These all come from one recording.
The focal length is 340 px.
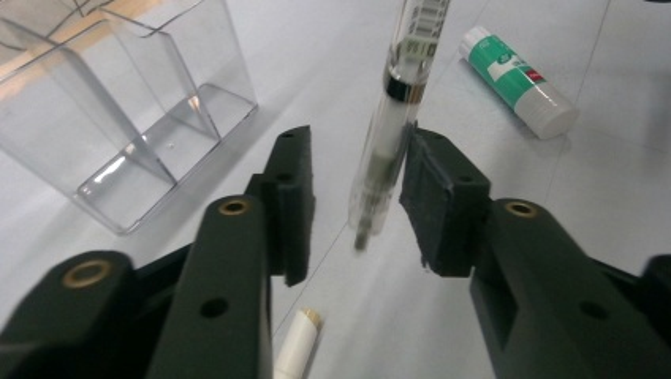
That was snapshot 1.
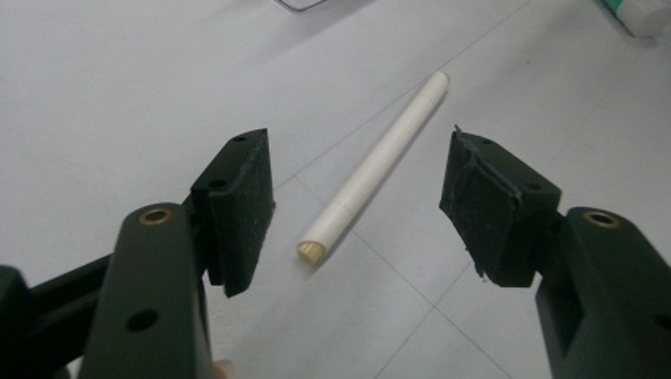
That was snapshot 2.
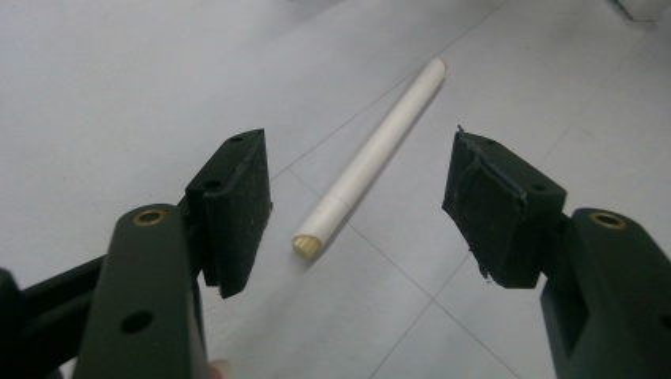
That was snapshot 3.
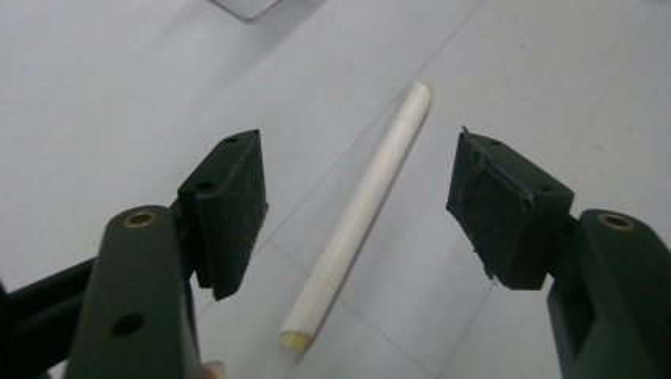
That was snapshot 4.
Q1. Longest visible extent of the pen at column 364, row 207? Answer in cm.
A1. around 14.5 centimeters

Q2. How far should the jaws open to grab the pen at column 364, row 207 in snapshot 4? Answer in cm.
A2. around 1.4 centimeters

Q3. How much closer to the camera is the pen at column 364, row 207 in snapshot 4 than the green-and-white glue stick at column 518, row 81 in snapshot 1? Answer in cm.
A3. 5.8 centimeters

